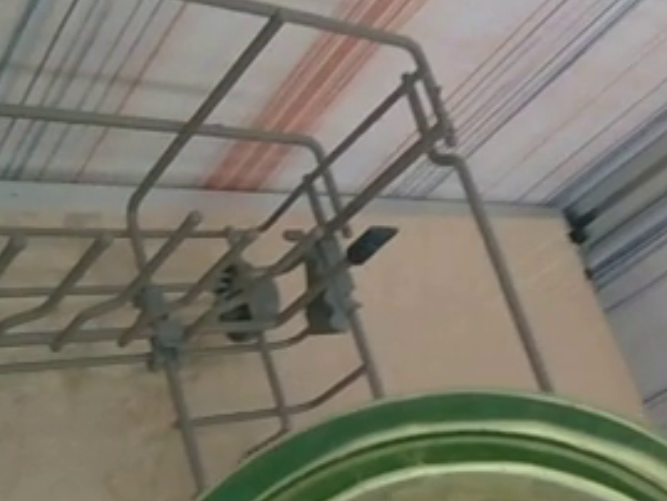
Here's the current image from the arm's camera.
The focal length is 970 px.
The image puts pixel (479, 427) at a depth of 3 inches.
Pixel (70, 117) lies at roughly 16 inches from the camera.
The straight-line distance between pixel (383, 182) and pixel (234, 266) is 4 inches.
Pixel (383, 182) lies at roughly 15 inches from the camera.
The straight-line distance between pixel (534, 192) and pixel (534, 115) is 4 inches.
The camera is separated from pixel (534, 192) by 26 inches.
